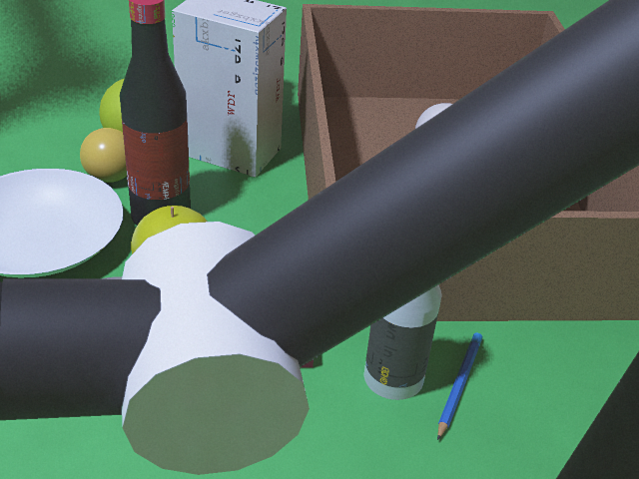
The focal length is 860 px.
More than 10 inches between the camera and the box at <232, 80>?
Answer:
yes
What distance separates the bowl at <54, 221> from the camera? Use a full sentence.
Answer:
Along the camera's viewing axis, the bowl at <54, 221> is 33.4 inches out.
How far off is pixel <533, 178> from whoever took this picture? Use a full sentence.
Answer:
The distance from the camera to pixel <533, 178> is 10.0 inches.
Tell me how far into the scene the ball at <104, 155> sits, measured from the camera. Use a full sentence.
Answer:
By my estimate, the ball at <104, 155> is 34.2 inches from the camera.
